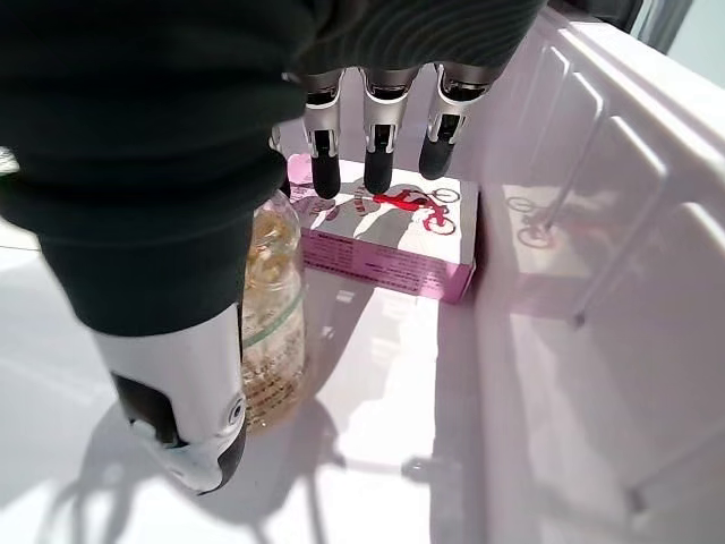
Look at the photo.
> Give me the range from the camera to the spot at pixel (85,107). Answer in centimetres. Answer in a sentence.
I'd estimate 4 cm.
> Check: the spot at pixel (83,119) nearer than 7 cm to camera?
yes
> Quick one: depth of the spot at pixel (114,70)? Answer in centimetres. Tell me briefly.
Roughly 4 cm.
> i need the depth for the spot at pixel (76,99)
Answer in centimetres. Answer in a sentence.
The camera is 4 cm from the spot at pixel (76,99).
